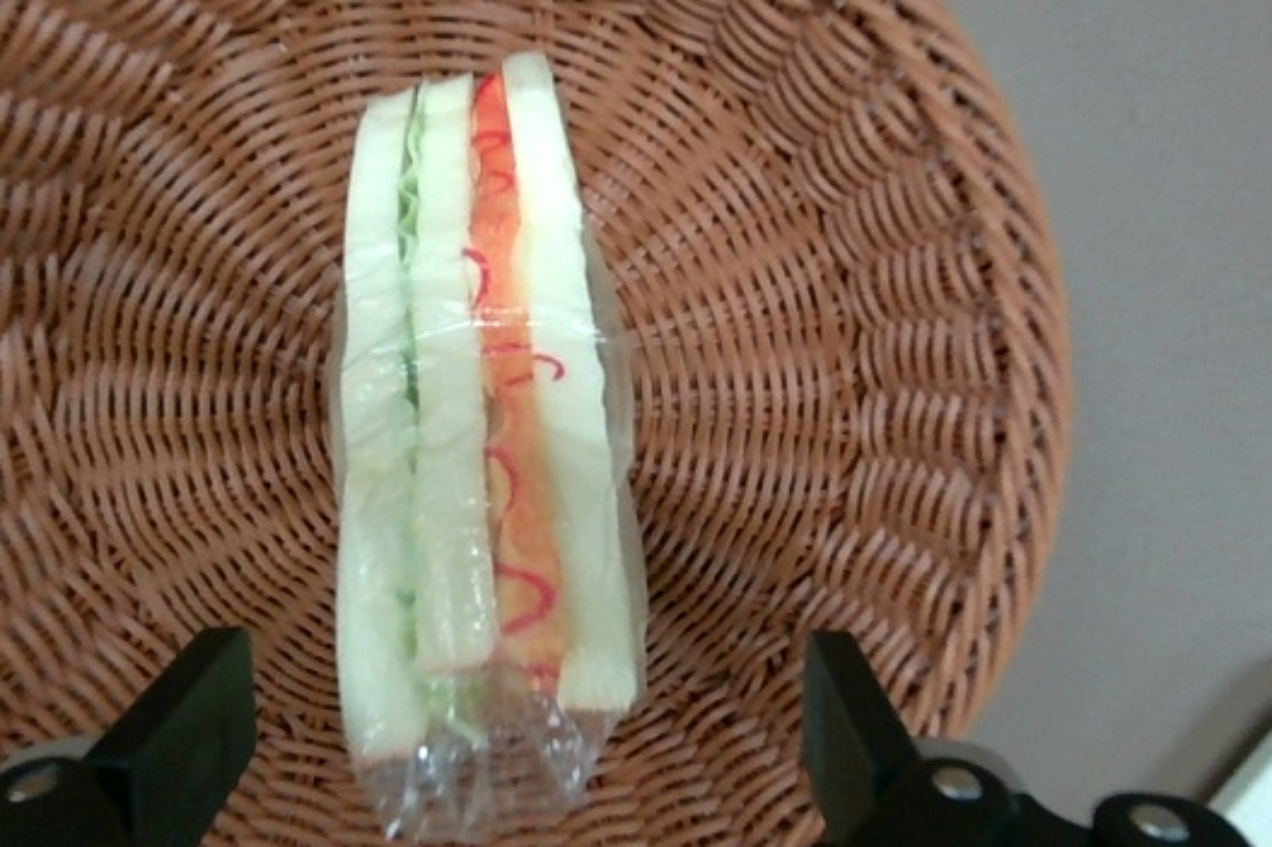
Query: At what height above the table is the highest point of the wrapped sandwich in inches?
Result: It reaches 4.9 inches.
